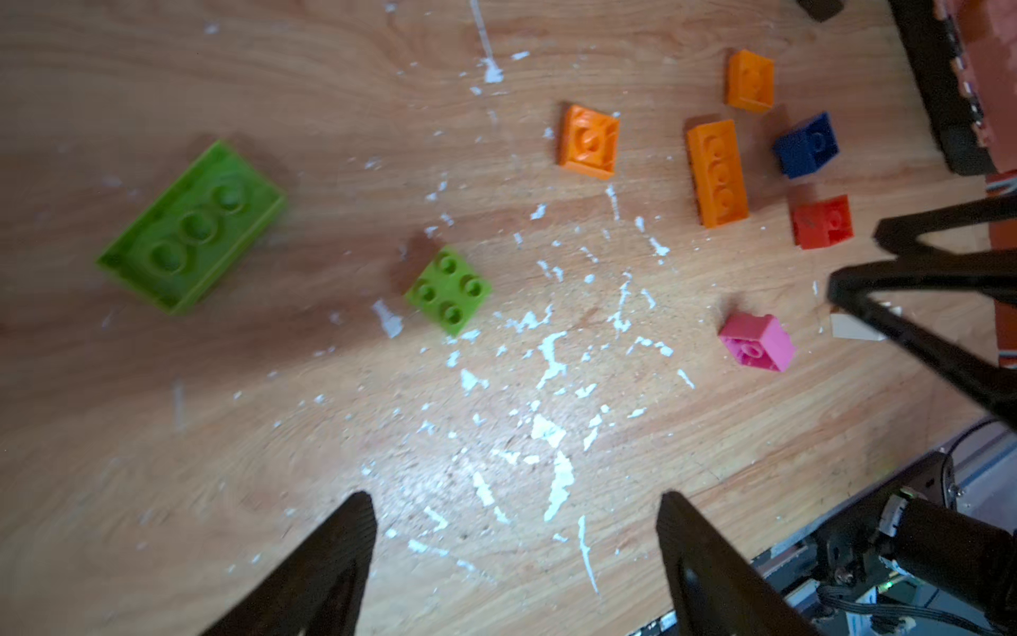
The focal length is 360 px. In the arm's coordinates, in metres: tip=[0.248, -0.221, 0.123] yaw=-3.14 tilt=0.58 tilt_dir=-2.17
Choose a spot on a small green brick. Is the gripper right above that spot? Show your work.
Small green brick: pixel (449, 289)
Spot straight below the gripper: (446, 406)
Offset right in the picture ~ -0.002 m
Offset up in the picture ~ 0.059 m
Picture right, in the arm's axes = (cos(yaw), sin(yaw)) = (cos(-3.14), sin(-3.14)) = (-1.000, -0.002)
Picture up, in the arm's axes = (-sin(yaw), cos(yaw)) = (0.002, -1.000)
Move = offset right * picture right + offset up * picture up = -0.002 * (-1.000, -0.002) + 0.059 * (0.002, -1.000) = (0.002, -0.059) m
Target = tip + move = (0.248, -0.221) + (0.002, -0.059) = (0.250, -0.280) m
Length of the move = sqrt(0.002**2 + (-0.059)**2) = 0.059 m
Lined up (within 0.02 m)? 0.059 >= 0.02, so no
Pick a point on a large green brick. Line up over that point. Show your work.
Large green brick: pixel (193, 226)
Spot straight below the gripper: (446, 406)
Offset right in the picture ~ -0.108 m
Offset up in the picture ~ 0.083 m
Picture right, in the arm's axes = (cos(yaw), sin(yaw)) = (cos(-3.14), sin(-3.14)) = (-1.000, -0.002)
Picture up, in the arm's axes = (-sin(yaw), cos(yaw)) = (0.002, -1.000)
Move = offset right * picture right + offset up * picture up = -0.108 * (-1.000, -0.002) + 0.083 * (0.002, -1.000) = (0.108, -0.083) m
Target = tip + move = (0.248, -0.221) + (0.108, -0.083) = (0.356, -0.304) m
Length of the move = sqrt(0.108**2 + (-0.083)**2) = 0.136 m
Already lined up (within 0.02 m)? 0.136 >= 0.02, so no
